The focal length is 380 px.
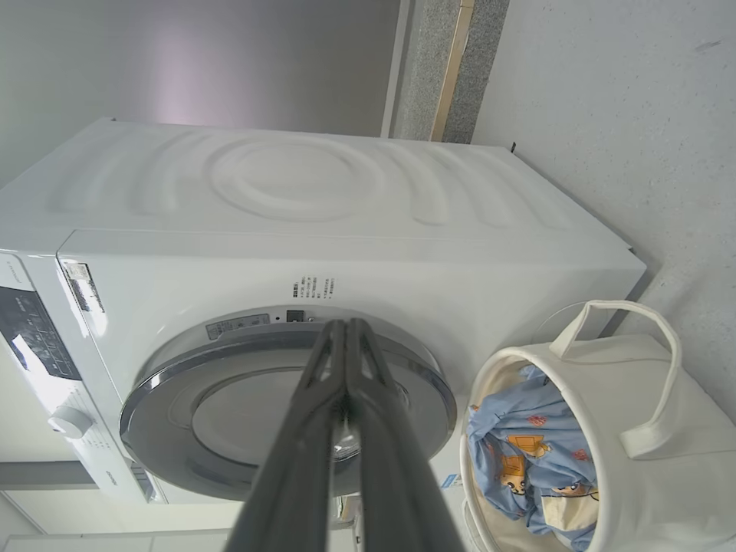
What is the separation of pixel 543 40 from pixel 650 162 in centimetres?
38.4

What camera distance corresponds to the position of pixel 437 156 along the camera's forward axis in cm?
72.3

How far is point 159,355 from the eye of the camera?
17.23 inches

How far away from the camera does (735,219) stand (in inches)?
16.42

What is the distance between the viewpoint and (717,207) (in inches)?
17.18

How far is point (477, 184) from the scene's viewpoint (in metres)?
0.641

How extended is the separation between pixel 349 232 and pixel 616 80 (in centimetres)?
48.4

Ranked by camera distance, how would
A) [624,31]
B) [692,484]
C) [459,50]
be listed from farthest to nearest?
[459,50] → [624,31] → [692,484]

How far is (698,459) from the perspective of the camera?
35.9cm

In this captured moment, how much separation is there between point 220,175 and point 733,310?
65.8 cm

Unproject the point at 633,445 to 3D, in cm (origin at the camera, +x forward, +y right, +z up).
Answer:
(33.8, 23.5, -15.1)

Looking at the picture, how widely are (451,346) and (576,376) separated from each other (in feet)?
0.523

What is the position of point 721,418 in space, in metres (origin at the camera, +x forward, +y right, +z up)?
(0.405, 0.378, -0.152)

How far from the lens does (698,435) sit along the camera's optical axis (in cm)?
37.7

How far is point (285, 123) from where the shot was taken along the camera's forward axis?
120.3 centimetres

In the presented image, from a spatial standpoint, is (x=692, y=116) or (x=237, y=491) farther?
(x=237, y=491)

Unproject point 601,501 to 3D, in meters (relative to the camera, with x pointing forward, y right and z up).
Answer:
(0.330, 0.203, -0.197)

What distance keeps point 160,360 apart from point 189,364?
5.5 cm

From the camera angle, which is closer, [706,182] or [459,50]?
[706,182]

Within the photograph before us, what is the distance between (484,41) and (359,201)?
641mm

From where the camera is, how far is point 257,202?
0.491m

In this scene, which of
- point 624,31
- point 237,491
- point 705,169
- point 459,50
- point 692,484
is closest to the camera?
point 692,484

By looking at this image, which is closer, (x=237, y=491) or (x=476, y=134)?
(x=237, y=491)
